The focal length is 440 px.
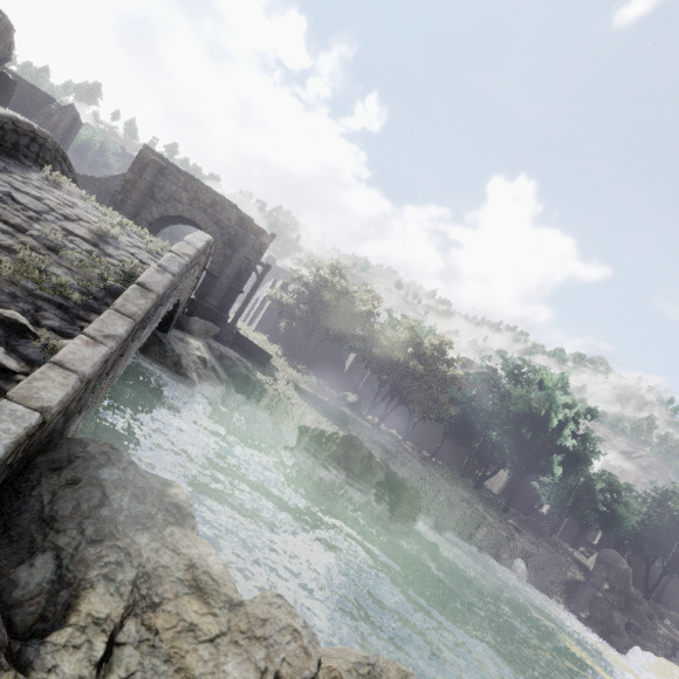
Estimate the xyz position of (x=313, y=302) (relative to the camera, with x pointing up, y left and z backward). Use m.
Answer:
(2.74, 1.93, -34.59)

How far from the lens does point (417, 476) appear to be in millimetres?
26763

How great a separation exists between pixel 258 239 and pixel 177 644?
895 inches

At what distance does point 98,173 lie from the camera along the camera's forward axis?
61.3m

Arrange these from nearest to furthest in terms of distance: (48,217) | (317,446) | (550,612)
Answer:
(48,217) → (317,446) → (550,612)

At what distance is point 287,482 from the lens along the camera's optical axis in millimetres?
15666

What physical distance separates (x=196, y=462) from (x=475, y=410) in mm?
29111

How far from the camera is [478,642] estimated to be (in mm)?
12326

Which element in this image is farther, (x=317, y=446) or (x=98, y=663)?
(x=317, y=446)

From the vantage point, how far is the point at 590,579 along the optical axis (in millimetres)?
34627

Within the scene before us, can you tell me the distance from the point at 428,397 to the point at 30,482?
27561 millimetres

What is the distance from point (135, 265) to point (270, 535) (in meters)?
6.60

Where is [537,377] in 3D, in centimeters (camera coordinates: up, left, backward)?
(-350, -1747, -3762)

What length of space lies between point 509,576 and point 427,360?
14.5 meters

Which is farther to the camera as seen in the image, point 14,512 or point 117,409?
point 117,409

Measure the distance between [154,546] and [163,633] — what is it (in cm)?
83

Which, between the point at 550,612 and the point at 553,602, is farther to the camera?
the point at 553,602

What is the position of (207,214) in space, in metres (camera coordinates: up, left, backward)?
(6.47, 6.86, -23.97)

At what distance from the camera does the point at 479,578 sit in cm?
1891

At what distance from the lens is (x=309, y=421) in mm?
22914

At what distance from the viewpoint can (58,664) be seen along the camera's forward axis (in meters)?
2.90

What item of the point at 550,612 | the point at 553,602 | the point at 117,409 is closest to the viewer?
the point at 117,409

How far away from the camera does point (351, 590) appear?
898cm
